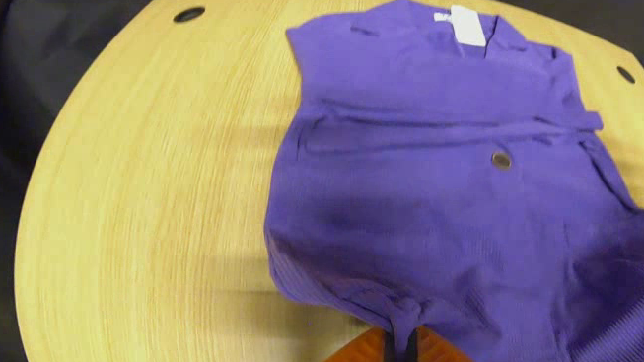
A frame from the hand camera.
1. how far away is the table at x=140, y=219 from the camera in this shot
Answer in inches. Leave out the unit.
11.7
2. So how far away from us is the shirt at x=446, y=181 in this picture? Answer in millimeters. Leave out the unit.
293
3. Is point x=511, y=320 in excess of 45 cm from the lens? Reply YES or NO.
NO.
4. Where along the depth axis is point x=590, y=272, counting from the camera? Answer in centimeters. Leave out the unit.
21.2
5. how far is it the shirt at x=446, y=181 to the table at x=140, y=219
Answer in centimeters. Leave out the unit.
32.3
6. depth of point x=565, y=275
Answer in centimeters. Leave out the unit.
22.8
